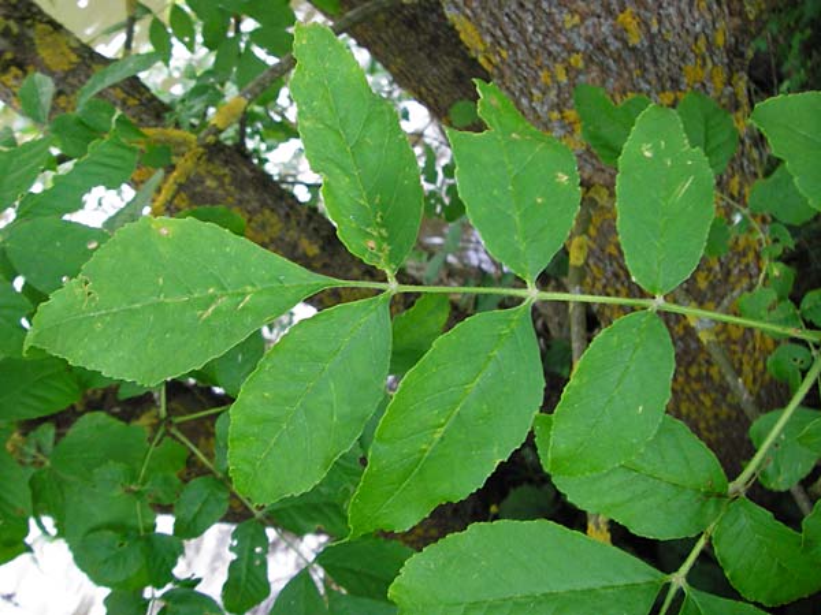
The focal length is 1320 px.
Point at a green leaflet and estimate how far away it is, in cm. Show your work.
Location: (168, 299)
Edge pixels: (26, 338), (333, 280)
Span in the image = √((333 − 26)² + (338 − 280)²) = 312 px
Actual span ≈ 7.7 cm
Distance = focal length × actual span / span in the image = 1320 × 7.7 / 312 = 32.6 cm
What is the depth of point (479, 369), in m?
0.326
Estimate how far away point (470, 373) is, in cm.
32.5
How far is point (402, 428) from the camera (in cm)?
32.3
